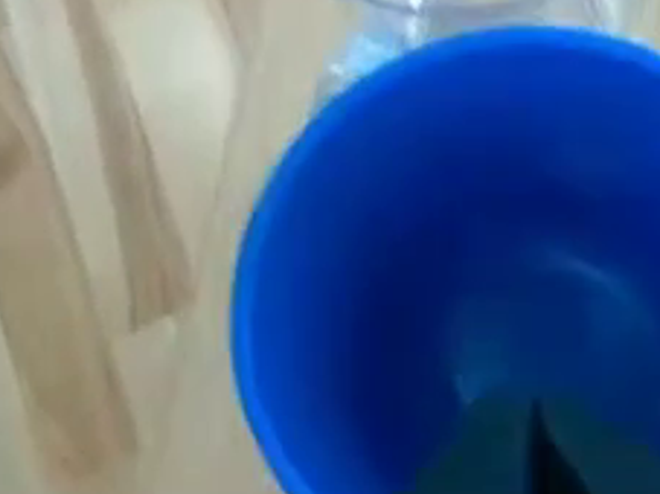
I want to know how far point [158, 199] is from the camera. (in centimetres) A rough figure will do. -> Close to 43 cm.
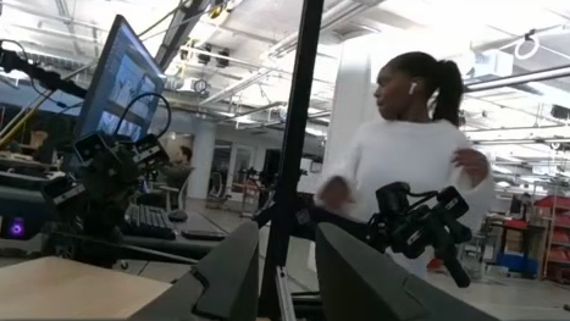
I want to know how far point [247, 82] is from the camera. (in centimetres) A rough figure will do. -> Close to 533 cm.
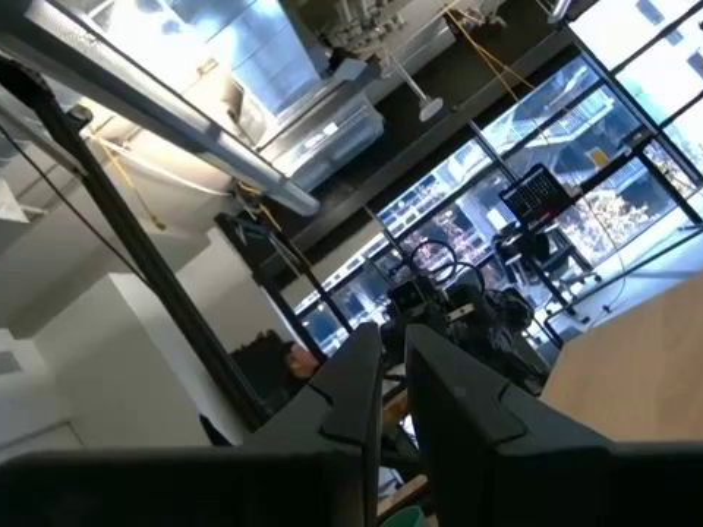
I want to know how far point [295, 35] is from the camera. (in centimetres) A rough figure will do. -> Close to 265 cm.
